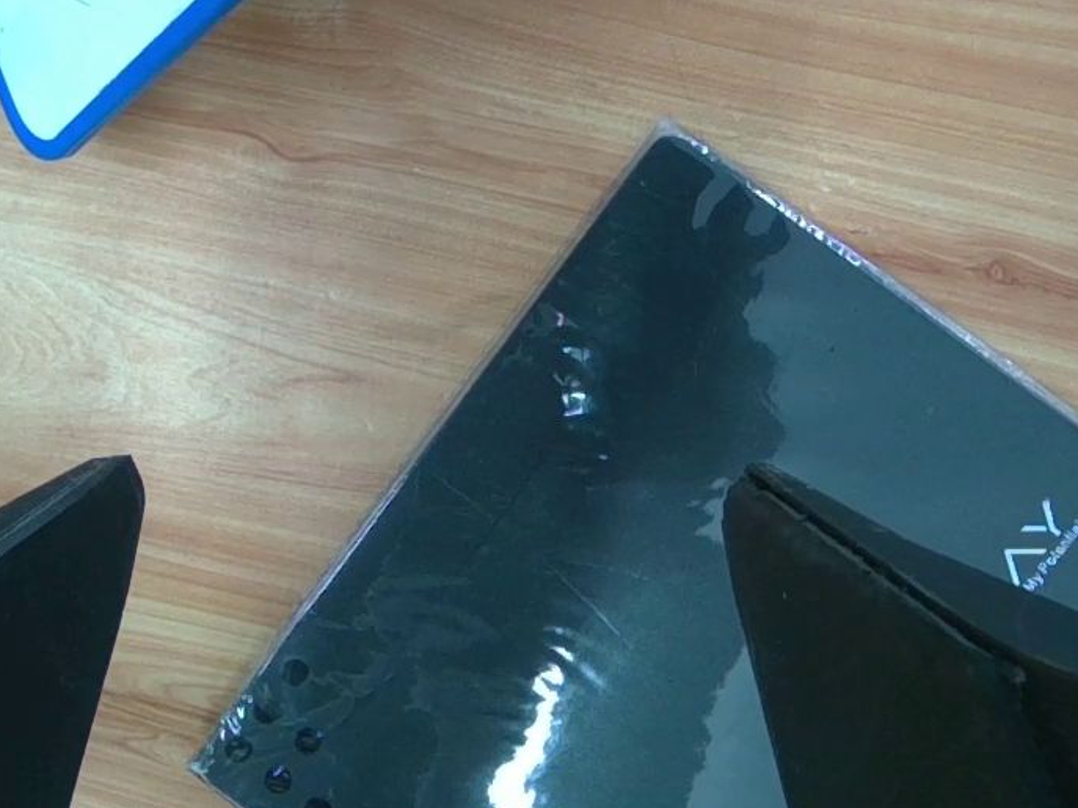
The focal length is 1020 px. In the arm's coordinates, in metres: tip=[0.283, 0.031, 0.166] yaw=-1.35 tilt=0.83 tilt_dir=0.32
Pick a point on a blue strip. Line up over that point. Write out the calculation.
Blue strip: pixel (195, 19)
Spot straight below the gripper: (486, 387)
Offset right in the image ~ -0.057 m
Offset up in the image ~ 0.087 m
Image right, in the arm's axes = (cos(yaw), sin(yaw)) = (cos(-1.35), sin(-1.35)) = (0.219, -0.976)
Image up, in the arm's axes = (-sin(yaw), cos(yaw)) = (0.976, 0.219)
Move = offset right * image right + offset up * image up = -0.057 * (0.219, -0.976) + 0.087 * (0.976, 0.219) = (0.072, 0.075) m
Target = tip + move = (0.283, 0.031) + (0.072, 0.075) = (0.355, 0.106) m
Distance to move = sqrt(0.072**2 + 0.075**2) = 0.104 m
Lined up to begin with (within 0.02 m)? 0.104 >= 0.02, so no
